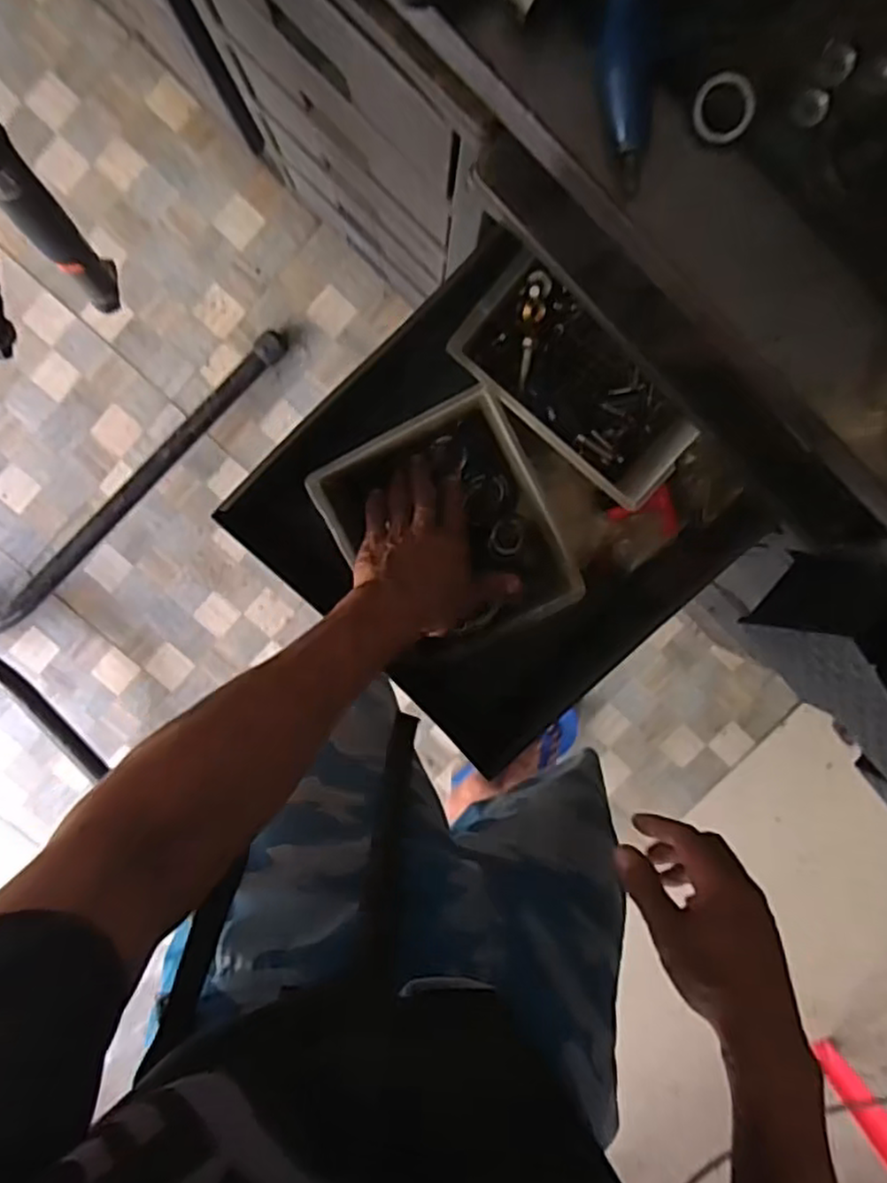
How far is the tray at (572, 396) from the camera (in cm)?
58.6
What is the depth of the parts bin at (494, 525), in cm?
60.9
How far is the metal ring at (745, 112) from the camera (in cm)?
35.7
